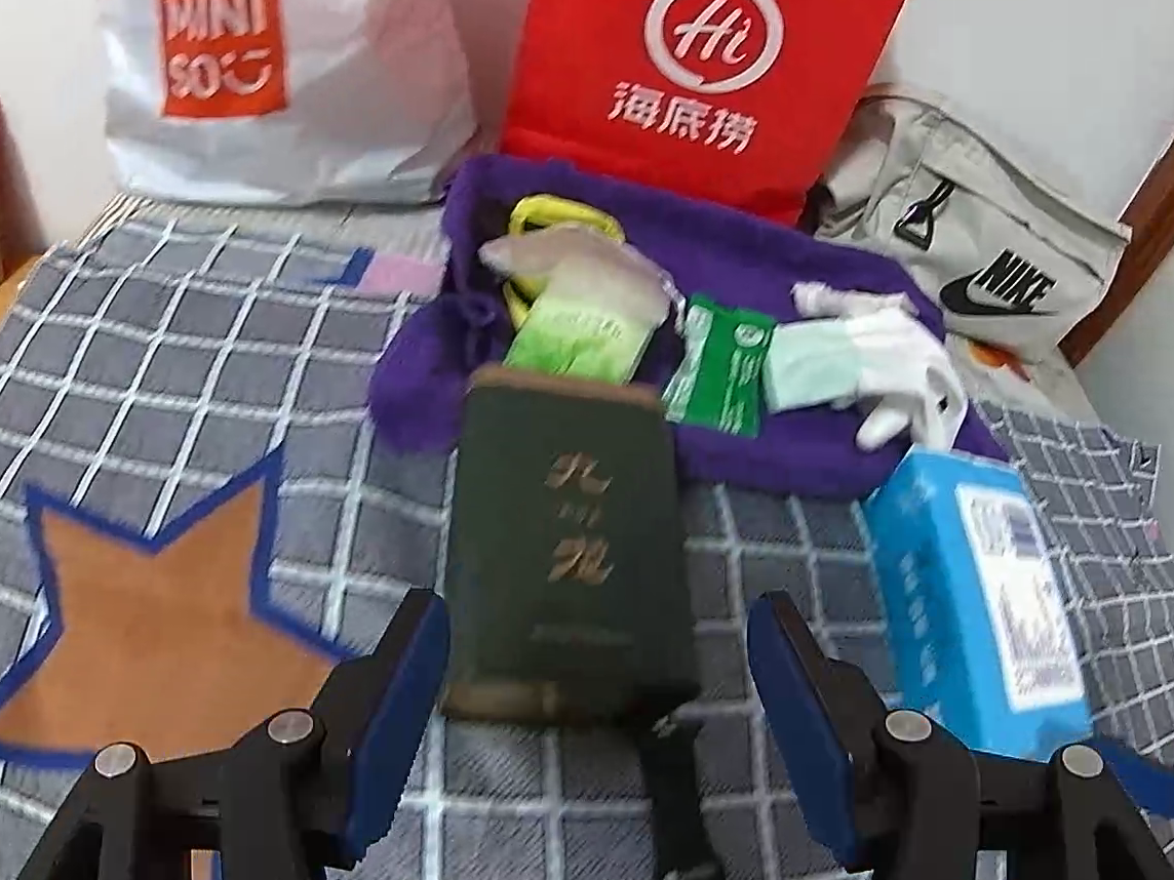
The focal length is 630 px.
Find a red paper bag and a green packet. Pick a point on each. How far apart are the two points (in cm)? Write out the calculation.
Red paper bag: at (713, 10), depth ≈ 31.1 cm
Green packet: at (713, 390), depth ≈ 33.0 cm
Difference in the image plane ≈ 23.2 cm
Depth difference = 33.0 − 31.1 = 1.9 cm
Distance = √(difference in the image plane² + depth difference²) = √(23.2² + 1.9²) = 23.3 cm
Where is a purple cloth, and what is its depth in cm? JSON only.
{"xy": [725, 255], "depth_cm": 42.6}
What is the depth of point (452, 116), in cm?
35.8
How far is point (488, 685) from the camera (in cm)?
16.5
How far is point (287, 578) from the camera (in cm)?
21.5
